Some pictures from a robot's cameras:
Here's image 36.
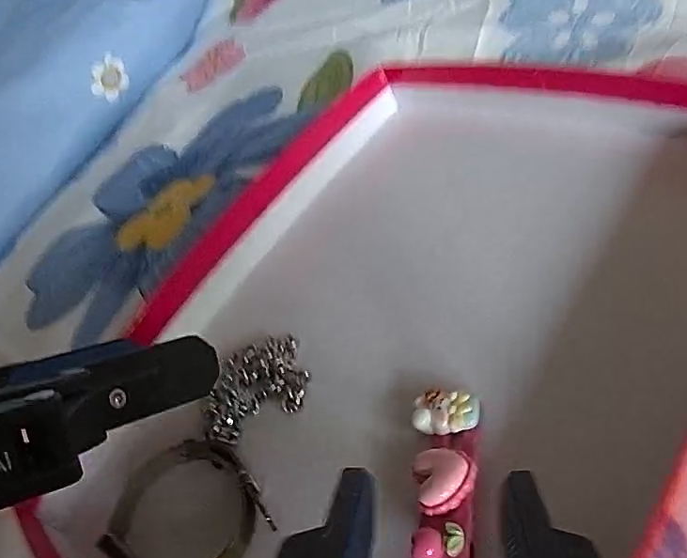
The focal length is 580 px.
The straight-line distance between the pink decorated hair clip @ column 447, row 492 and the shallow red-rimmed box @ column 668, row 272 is 10.5 centimetres.
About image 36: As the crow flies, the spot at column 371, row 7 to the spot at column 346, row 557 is 47.1 centimetres.
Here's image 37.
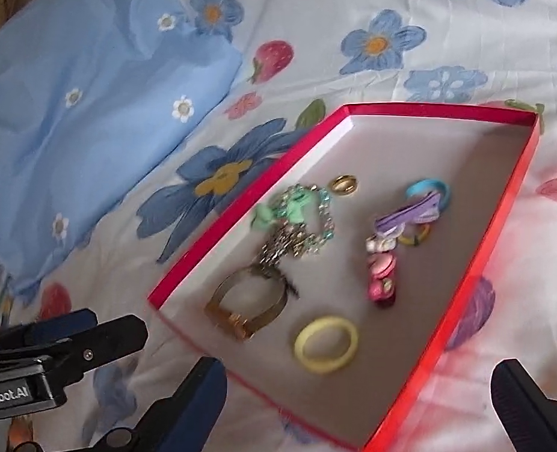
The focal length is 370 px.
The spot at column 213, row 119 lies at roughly 67.7 centimetres from the camera.
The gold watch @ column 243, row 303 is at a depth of 26.1 centimetres.
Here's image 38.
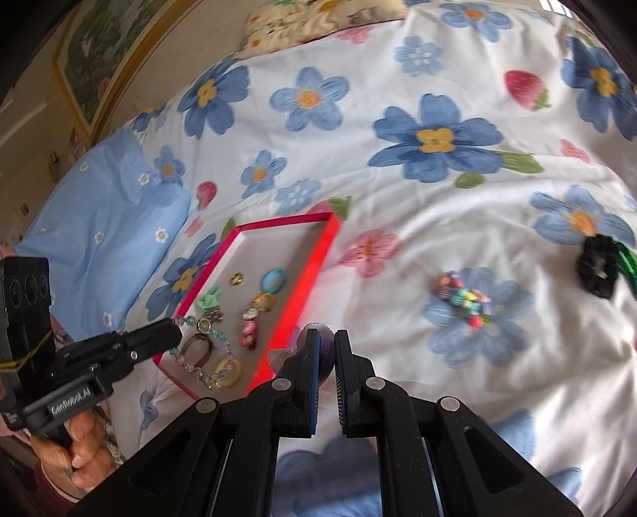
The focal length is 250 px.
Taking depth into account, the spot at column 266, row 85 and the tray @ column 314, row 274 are 48.5 centimetres apart.
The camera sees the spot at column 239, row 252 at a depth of 42.1 centimetres.
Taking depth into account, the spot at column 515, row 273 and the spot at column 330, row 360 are 20.6 centimetres apart.
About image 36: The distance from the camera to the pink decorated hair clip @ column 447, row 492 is 14.6 centimetres.
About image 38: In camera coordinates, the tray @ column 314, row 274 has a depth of 29.2 centimetres.
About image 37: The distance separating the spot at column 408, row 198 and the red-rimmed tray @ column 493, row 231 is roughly 8.8 centimetres.
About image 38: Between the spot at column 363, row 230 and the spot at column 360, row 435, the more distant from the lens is the spot at column 363, row 230.
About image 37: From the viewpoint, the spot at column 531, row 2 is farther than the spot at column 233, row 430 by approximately 17.0 centimetres.
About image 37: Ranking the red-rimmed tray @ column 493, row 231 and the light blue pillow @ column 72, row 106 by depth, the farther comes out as the light blue pillow.
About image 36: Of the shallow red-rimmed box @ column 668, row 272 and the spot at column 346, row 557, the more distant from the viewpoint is the shallow red-rimmed box @ column 668, row 272.
